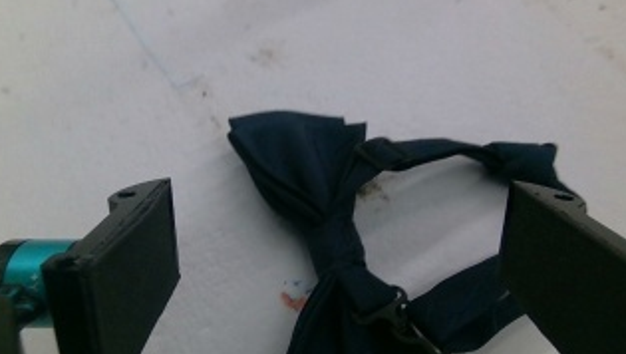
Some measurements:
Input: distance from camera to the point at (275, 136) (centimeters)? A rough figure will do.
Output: The camera is 16 cm from the point at (275, 136).
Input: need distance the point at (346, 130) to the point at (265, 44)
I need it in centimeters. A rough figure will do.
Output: Approximately 6 cm.
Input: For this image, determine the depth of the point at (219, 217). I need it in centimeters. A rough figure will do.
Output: About 16 cm.
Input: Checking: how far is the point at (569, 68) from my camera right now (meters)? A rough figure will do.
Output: It's 0.21 m away.
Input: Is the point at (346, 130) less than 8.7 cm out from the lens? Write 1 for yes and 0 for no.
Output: 0
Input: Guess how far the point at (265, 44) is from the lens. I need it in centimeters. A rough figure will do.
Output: About 20 cm from the camera.
